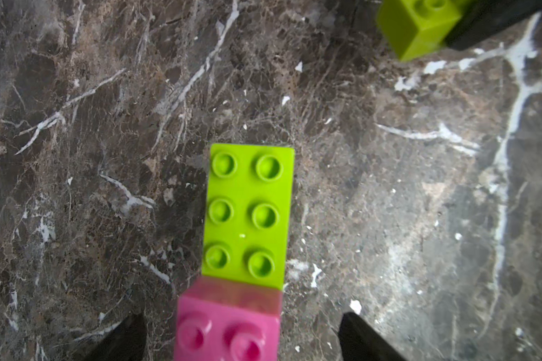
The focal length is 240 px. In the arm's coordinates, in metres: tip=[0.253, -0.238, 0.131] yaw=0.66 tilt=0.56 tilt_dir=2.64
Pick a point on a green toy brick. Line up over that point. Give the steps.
Green toy brick: at (248, 211)
Going straight down, the gripper lands at: (238, 323)
Offset right in the picture ≈ 0.006 m
Offset up in the picture ≈ 0.044 m
Picture right, in the arm's axes = (cos(yaw), sin(yaw)) = (cos(0.66), sin(0.66)) = (0.790, 0.613)
Picture up, in the arm's axes = (-sin(yaw), cos(yaw)) = (-0.613, 0.790)
Move = offset right × picture right + offset up × picture up = 0.006 × (0.790, 0.613) + 0.044 × (-0.613, 0.790) = (-0.022, 0.038) m
Goal = tip + move = (0.253, -0.238) + (-0.022, 0.038) = (0.231, -0.200) m
Length of the move = √((-0.022)² + 0.038²) = 0.044 m
Lined up to begin with (within 0.02 m)? 0.044 ≥ 0.02, so no
